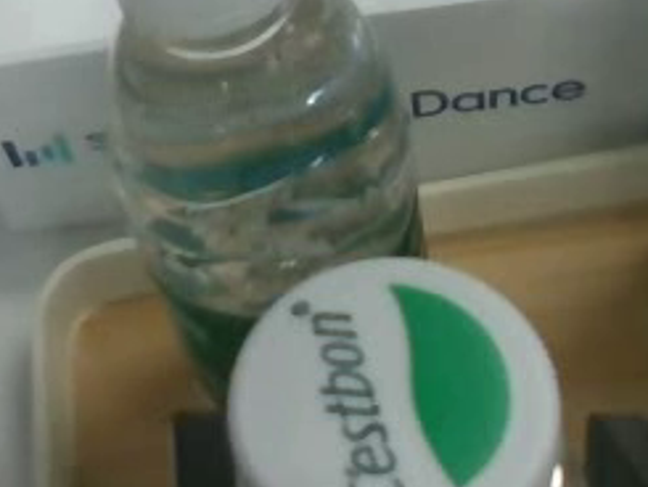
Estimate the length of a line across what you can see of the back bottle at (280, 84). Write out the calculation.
True span ≈ 5.6 cm
Edge pixels: (109, 161), (377, 42)
Span in the image = √((377 - 109)² + (161 - 42)²) = 293 px
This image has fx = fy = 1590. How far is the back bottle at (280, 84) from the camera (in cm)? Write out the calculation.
Distance = focal length × true span / span in the image = 1590 × 5.6 / 293 = 30.4 cm
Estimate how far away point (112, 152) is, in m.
0.31
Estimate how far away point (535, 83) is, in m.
0.40
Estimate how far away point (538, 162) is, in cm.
42.3
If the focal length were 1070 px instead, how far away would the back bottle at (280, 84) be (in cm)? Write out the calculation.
Distance = focal length × true span / span in the image = 1070 × 5.6 / 293 = 20.5 cm
